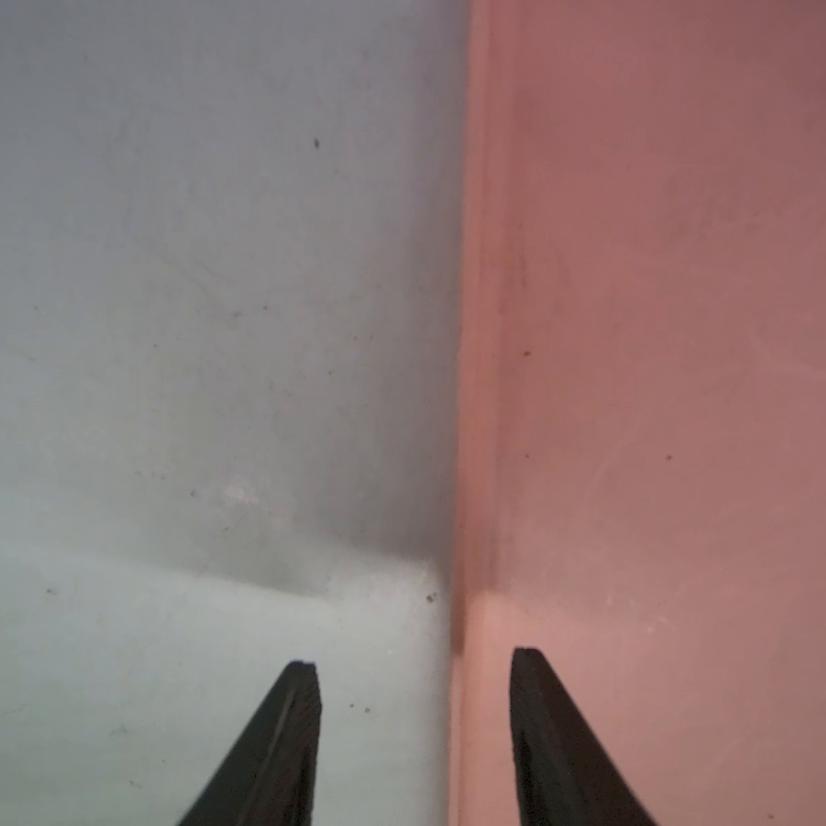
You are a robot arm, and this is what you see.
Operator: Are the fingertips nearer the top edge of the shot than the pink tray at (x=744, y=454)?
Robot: No.
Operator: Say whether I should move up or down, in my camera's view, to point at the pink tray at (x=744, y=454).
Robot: In the gripper's camera frame, the direction toward the pink tray is up.
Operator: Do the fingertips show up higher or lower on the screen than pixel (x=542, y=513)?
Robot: The fingertips are lower in the frame.
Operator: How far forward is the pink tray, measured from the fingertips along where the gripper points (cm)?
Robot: The fingertips would come level with the pink tray after a forward move of 2.3 cm.
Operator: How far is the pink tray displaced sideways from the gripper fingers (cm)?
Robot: Seen from the wrist camera, the pink tray is offset from the fingertips by 7.9 cm to the right.
